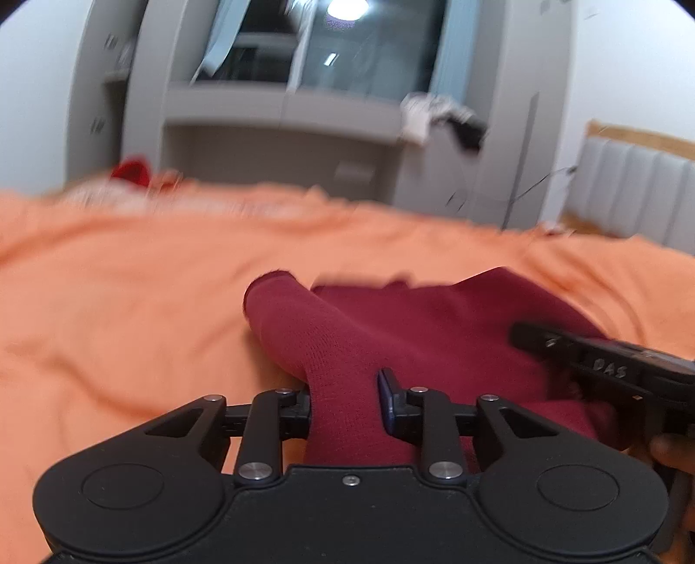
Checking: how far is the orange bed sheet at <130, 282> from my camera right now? Roughly 0.30 m.
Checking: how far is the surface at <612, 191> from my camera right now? Roughly 1.01 m.
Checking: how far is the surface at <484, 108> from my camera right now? Roughly 1.59 m.
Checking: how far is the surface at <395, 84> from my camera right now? Roughly 2.13 m.
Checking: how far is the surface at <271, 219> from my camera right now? Roughly 0.50 m.
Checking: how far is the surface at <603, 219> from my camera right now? Roughly 1.07 m.
